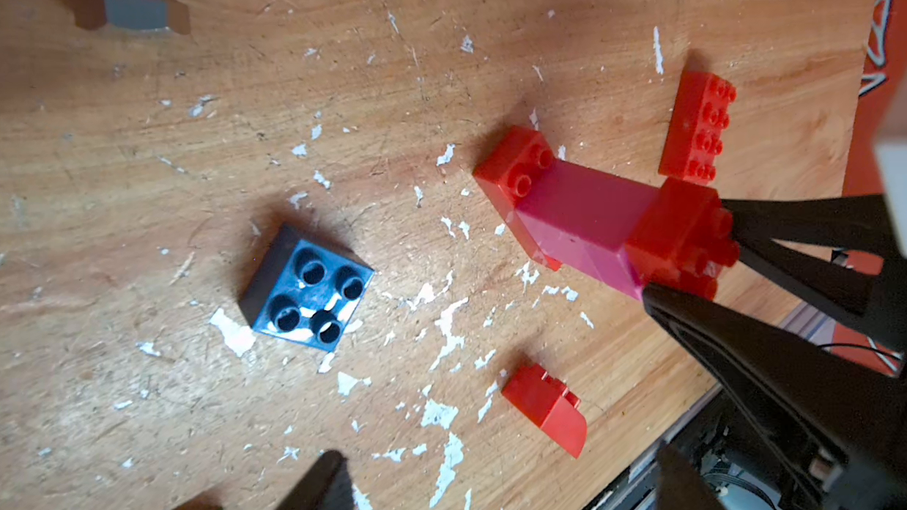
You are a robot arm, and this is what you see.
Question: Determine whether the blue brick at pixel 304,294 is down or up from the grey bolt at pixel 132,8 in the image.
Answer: Down.

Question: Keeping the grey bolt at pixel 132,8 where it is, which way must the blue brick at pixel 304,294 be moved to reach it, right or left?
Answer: Left.

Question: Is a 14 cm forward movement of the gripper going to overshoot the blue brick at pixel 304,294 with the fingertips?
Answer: Yes.

